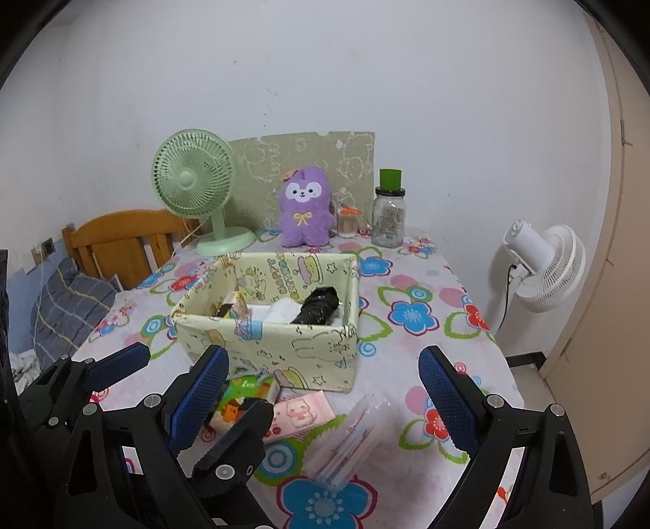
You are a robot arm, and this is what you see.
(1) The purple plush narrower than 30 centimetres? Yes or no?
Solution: Yes.
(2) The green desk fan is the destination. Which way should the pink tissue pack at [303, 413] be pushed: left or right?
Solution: Left.
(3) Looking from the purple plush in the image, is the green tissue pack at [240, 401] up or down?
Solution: Down.
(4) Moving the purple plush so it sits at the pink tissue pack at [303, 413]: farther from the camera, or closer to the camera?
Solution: Closer.
